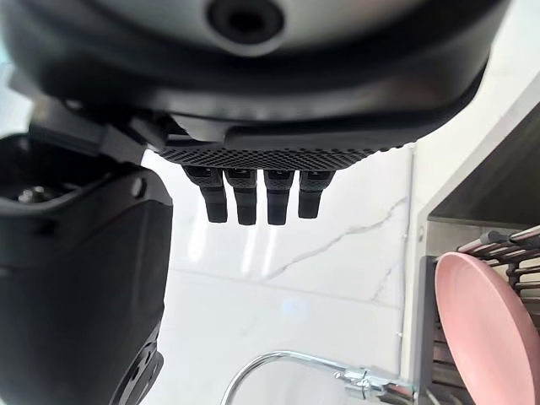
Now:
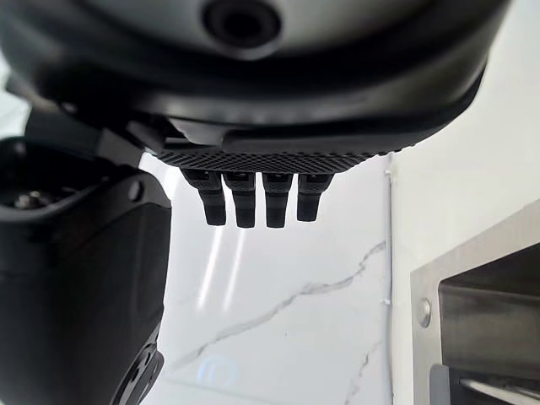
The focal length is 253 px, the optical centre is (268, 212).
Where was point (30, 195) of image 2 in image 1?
on the gripper
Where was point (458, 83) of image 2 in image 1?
on the gripper
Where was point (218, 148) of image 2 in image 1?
on the gripper
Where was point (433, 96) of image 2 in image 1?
on the gripper
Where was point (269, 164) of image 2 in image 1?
on the gripper
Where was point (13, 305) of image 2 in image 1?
on the gripper
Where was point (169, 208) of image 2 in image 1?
on the gripper
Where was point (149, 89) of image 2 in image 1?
on the gripper
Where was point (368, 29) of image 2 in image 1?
on the gripper
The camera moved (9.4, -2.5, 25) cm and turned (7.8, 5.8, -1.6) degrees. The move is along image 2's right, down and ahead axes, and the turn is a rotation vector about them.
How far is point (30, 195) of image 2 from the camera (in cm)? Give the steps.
Same point in image 1: it moves with the camera, so can't triangulate
Depth by eye ≈ 4.6 cm
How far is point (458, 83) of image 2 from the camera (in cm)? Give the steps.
Same point in image 1: it moves with the camera, so can't triangulate
Depth by eye ≈ 5.0 cm
